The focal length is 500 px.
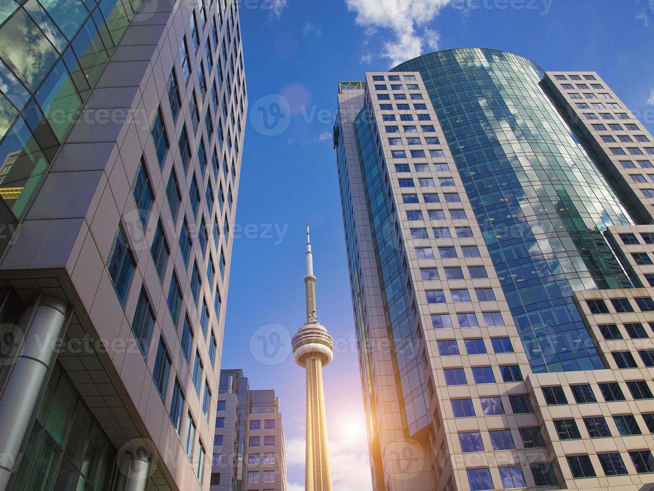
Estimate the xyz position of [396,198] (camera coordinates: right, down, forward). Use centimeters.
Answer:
(860, -579, 6175)

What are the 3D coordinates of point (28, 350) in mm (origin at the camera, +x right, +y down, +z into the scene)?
(-7769, 2725, 12848)

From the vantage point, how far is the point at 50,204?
47.7ft

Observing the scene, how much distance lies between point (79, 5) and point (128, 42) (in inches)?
135

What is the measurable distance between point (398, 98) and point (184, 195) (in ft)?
190

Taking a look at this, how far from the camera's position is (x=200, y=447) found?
90.9 feet

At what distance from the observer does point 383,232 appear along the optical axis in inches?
2642

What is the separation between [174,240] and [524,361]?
119 feet

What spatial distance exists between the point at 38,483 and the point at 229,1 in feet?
127

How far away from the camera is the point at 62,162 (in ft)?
51.7

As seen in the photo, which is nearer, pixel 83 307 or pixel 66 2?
pixel 83 307

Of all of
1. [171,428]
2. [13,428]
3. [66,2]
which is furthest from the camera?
[171,428]

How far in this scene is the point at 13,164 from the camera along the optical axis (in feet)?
45.8

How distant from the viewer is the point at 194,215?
28.2 meters

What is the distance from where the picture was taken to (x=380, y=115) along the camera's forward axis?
73.7 m

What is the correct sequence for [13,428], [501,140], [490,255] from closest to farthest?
1. [13,428]
2. [490,255]
3. [501,140]

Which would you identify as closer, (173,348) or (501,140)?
(173,348)

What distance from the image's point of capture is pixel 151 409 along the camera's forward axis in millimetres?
19315

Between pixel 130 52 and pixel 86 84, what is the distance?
10.2 feet

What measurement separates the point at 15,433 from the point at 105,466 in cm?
841

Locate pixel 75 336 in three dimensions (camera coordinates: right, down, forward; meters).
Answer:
(-7.64, 2.77, 15.01)

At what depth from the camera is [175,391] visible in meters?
23.2

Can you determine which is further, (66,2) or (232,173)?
(232,173)
